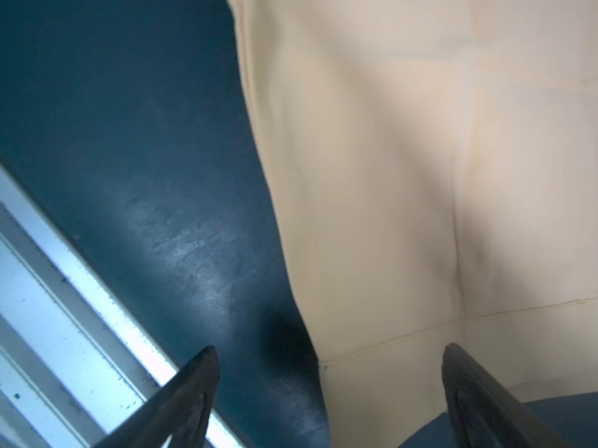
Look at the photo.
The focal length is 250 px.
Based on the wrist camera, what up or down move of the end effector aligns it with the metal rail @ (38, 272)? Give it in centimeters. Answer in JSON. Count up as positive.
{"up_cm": 1.1}
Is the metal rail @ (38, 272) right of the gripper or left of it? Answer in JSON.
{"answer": "left"}
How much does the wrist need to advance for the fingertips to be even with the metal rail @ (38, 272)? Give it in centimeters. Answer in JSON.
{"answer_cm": 3.6}
